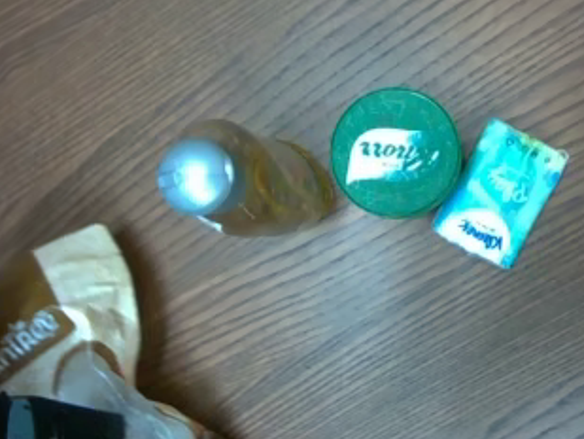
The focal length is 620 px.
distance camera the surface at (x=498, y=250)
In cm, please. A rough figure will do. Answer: 34 cm
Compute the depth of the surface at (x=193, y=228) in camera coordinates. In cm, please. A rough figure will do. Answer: 42 cm
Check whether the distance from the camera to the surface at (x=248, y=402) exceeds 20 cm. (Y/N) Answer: Y
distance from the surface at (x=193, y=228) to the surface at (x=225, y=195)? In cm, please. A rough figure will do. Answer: 18 cm
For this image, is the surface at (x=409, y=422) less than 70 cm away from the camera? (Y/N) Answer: Y
